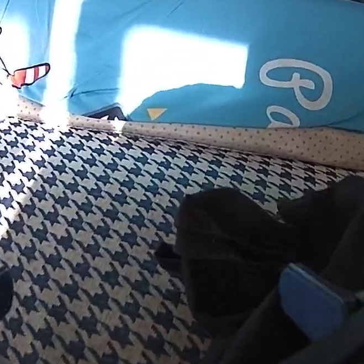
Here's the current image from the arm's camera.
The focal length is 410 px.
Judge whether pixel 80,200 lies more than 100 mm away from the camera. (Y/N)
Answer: Y.
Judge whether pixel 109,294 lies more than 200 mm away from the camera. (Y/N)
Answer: Y.
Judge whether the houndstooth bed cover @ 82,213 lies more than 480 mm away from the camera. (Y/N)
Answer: N.
